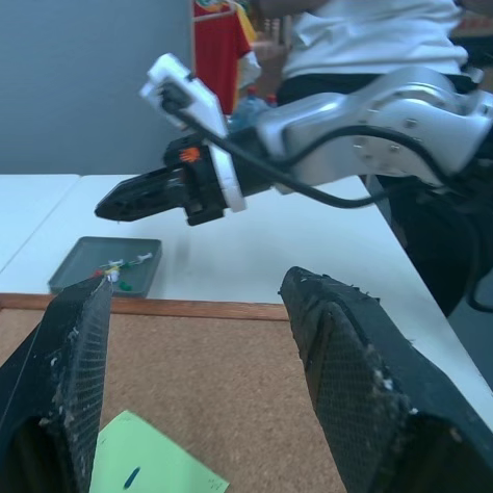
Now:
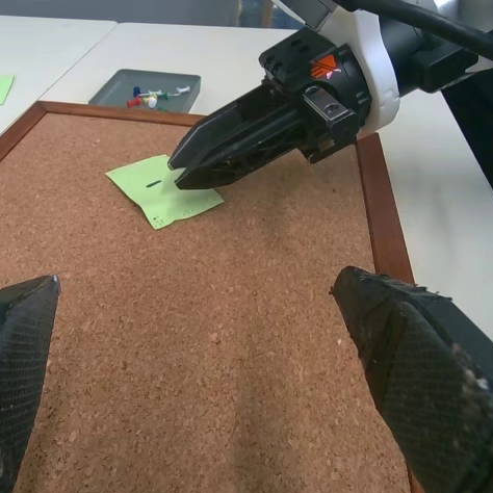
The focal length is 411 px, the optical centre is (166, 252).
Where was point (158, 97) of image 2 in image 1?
[120, 268]
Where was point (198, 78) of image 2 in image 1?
[158, 243]
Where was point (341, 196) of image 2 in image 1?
hidden
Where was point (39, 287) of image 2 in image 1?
on the gripper
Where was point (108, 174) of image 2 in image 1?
hidden
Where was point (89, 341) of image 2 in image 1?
out of view
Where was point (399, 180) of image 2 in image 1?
hidden
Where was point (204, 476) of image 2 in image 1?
out of view
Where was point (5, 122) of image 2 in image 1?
out of view
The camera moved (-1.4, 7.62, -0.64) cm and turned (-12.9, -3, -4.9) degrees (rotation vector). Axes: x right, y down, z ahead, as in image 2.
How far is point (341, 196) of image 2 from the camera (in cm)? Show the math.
In image 1: hidden, so can't triangulate
Estimated depth ≈ 26.5 cm
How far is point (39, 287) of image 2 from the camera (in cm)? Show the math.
In image 1: it moves with the camera, so can't triangulate
Estimated depth ≈ 8.9 cm
